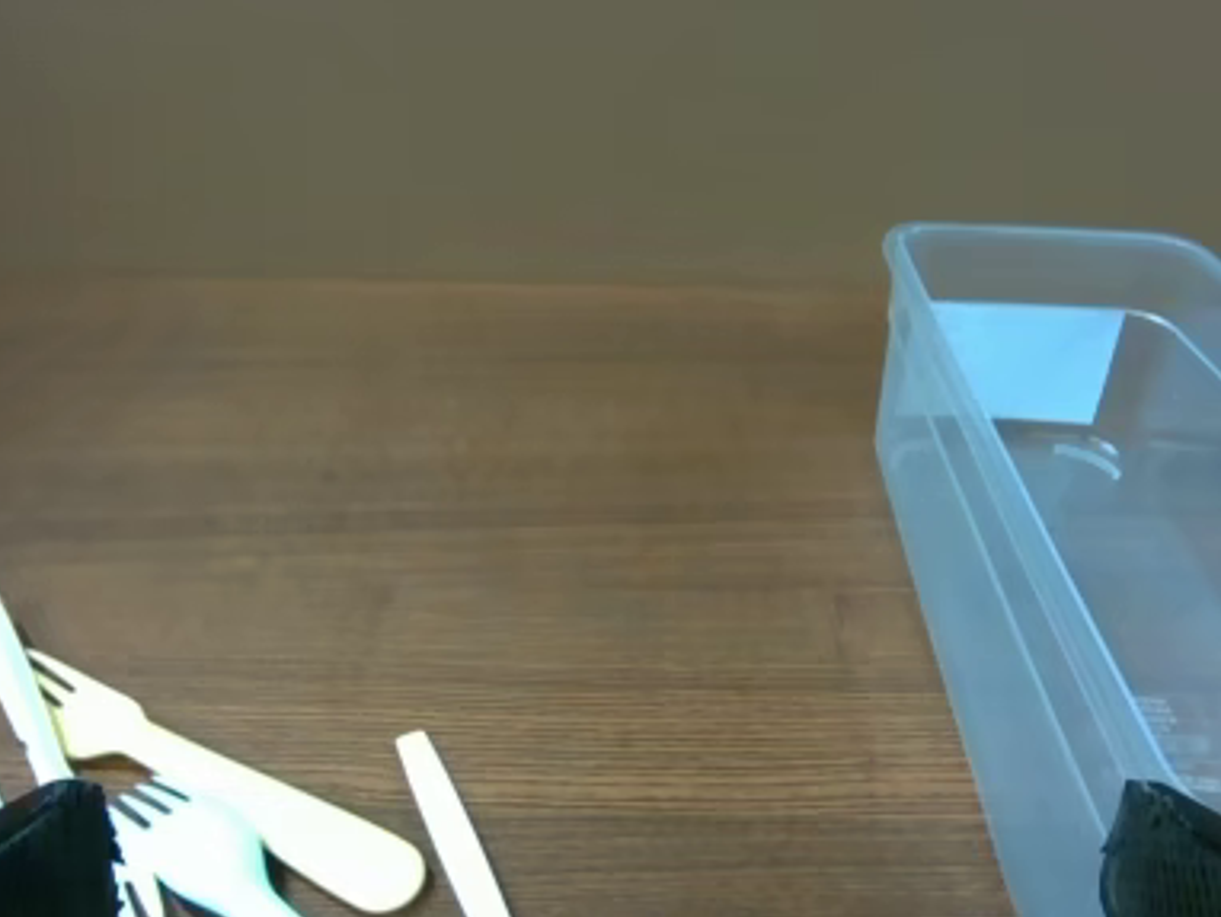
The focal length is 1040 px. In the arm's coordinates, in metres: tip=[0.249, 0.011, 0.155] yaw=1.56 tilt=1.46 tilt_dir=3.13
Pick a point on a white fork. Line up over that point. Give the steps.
White fork: at (199, 841)
Spot straight below the gripper: below the picture
Offset right in the picture ≈ -0.104 m
Offset up in the picture ≈ 0.111 m
Picture right, in the arm's axes = (cos(yaw), sin(yaw)) = (cos(1.56), sin(1.56)) = (0.011, 1.000)
Picture up, in the arm's axes = (-sin(yaw), cos(yaw)) = (-1.000, 0.011)
Move = offset right × picture right + offset up × picture up = -0.104 × (0.011, 1.000) + 0.111 × (-1.000, 0.011) = (-0.112, -0.103) m
Goal = tip + move = (0.249, 0.011) + (-0.112, -0.103) = (0.137, -0.092) m
Distance to move = √((-0.112)² + (-0.103)²) = 0.152 m
Lined up before the move (within 0.02 m)? 0.152 ≥ 0.02, so no
